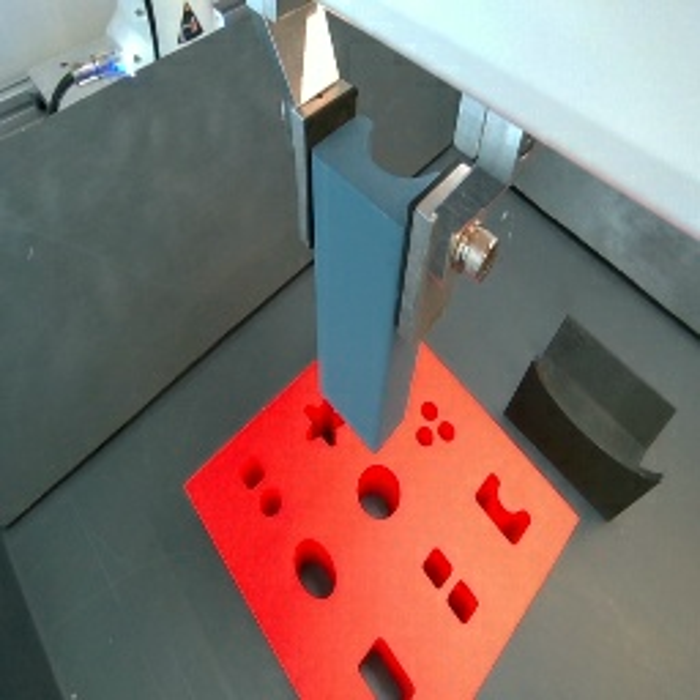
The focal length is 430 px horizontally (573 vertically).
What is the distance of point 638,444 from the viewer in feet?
1.38

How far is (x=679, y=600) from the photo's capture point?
1.200 ft

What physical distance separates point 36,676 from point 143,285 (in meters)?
0.25

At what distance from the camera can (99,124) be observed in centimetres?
37.6

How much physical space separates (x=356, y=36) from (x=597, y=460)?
433 millimetres

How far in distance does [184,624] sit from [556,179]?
0.57 metres

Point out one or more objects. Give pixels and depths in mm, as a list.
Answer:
- column [359, 296]: 140 mm
- fixture [589, 411]: 435 mm

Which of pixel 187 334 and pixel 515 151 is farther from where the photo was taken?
pixel 187 334

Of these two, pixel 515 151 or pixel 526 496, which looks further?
pixel 526 496

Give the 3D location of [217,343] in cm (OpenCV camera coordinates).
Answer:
(-13.3, -0.8, 45.8)

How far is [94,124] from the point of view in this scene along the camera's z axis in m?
0.37

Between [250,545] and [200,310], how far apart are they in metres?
0.20

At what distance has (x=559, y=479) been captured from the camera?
1.344 feet

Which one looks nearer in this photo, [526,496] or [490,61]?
[490,61]

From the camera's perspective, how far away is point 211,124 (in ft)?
1.41

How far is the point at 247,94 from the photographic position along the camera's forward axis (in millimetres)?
447

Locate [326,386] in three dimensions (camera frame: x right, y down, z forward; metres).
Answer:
(-0.007, 0.011, 0.192)

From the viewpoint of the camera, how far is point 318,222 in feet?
0.45
